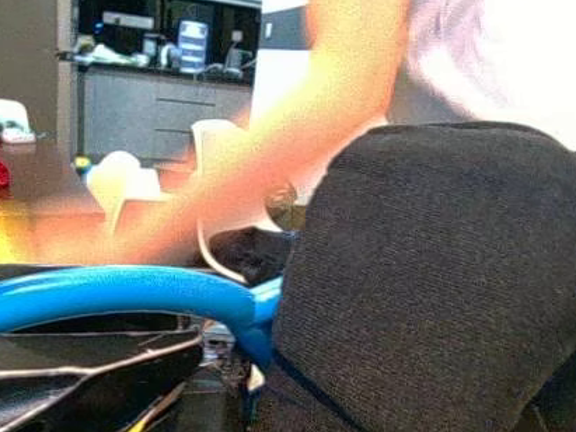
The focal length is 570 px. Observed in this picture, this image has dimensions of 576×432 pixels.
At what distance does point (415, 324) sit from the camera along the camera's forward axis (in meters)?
0.073

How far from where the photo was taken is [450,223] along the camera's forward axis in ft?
0.248

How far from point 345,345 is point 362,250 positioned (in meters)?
0.013

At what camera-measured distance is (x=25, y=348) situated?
72 millimetres

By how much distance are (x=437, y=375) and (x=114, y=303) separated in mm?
44

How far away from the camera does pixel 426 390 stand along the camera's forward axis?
73 mm

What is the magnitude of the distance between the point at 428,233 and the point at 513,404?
0.024 metres

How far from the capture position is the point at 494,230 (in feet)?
0.244

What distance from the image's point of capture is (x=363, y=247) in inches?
3.05

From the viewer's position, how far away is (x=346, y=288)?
7.7cm

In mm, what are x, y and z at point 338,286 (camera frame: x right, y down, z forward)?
(7, 10, 78)

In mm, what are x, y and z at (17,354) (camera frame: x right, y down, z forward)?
(-35, 18, 71)

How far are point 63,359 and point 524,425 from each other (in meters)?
0.059

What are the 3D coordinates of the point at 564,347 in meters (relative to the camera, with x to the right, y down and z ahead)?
(0.036, 0.017, 0.073)

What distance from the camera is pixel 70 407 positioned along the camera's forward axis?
72mm

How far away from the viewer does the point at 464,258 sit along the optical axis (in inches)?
2.89
